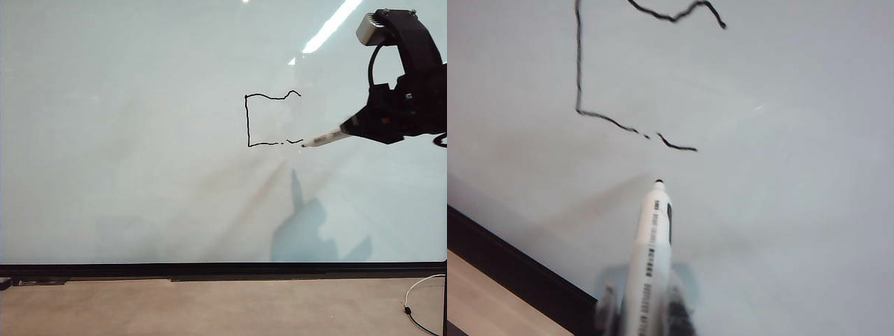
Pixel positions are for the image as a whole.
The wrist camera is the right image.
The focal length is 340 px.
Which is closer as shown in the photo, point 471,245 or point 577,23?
point 577,23

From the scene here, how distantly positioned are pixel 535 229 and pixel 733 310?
0.618 feet

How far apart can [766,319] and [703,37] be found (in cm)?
18.5

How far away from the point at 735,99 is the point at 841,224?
0.09m

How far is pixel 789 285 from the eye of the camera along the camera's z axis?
8.19 inches

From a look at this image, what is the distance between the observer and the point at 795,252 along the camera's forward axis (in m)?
0.20

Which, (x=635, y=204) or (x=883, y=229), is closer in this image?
(x=883, y=229)

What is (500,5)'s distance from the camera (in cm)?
21.4

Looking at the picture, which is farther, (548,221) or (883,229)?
(548,221)

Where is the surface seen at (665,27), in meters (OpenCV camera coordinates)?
(-0.002, -0.071, 0.171)

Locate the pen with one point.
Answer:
(652, 240)

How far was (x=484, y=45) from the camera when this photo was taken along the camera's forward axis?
0.775 ft

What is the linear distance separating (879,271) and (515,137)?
25.9cm

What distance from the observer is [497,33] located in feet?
0.74

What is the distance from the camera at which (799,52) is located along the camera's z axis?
14.9 centimetres

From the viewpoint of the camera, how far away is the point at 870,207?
16.5 cm

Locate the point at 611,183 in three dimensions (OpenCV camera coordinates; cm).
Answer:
(-4.2, 1.1, 24.0)

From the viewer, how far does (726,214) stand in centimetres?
20.6
